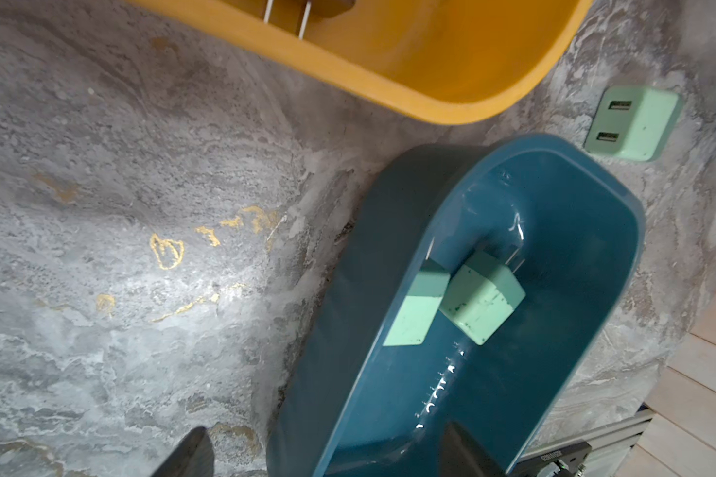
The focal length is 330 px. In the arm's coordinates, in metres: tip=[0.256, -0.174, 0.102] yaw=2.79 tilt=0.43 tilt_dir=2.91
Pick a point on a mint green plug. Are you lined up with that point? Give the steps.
Mint green plug: at (485, 294)
Where the gripper would land: (257, 288)
Error right in the image ≈ 0.128 m
Error up in the image ≈ -0.019 m
Image right, in the arm's axes = (cos(yaw), sin(yaw)) = (cos(2.79), sin(2.79)) = (-0.939, 0.344)
Image up, in the arm's axes = (-sin(yaw), cos(yaw)) = (-0.344, -0.939)
Move = error right × image right + error up × image up = 0.128 × (-0.939, 0.344) + (-0.019) × (-0.344, -0.939) = (-0.114, 0.062) m
New position = tip + move = (0.256, -0.174) + (-0.114, 0.062) = (0.142, -0.112) m
Distance to move = √((-0.114)² + 0.062²) = 0.130 m
Lined up (within 0.02 m)? 0.130 ≥ 0.02, so no
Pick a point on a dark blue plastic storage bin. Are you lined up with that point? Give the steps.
Dark blue plastic storage bin: at (524, 195)
Where the gripper would land: (257, 288)
Error right in the image ≈ 0.161 m
Error up in the image ≈ 0.032 m
Image right, in the arm's axes = (cos(yaw), sin(yaw)) = (cos(2.79), sin(2.79)) = (-0.939, 0.344)
Image up, in the arm's axes = (-sin(yaw), cos(yaw)) = (-0.344, -0.939)
Move = error right × image right + error up × image up = 0.161 × (-0.939, 0.344) + 0.032 × (-0.344, -0.939) = (-0.162, 0.025) m
New position = tip + move = (0.256, -0.174) + (-0.162, 0.025) = (0.094, -0.149) m
Distance to move = √((-0.162)² + 0.025²) = 0.164 m
Lined up (within 0.02 m)? 0.164 ≥ 0.02, so no
